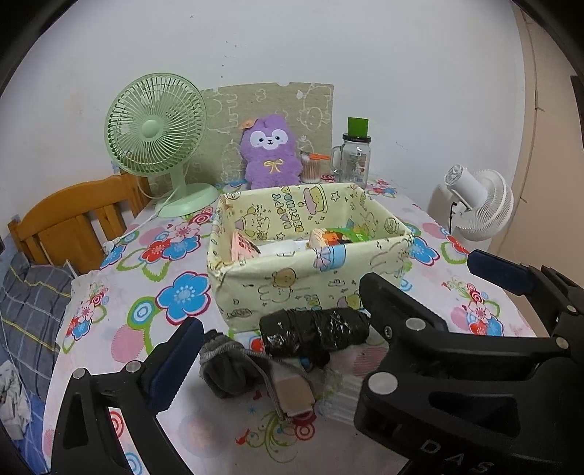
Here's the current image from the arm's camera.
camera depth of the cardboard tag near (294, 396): 154 millimeters
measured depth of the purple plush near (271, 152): 500 millimeters
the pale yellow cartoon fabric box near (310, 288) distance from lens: 197 millimeters
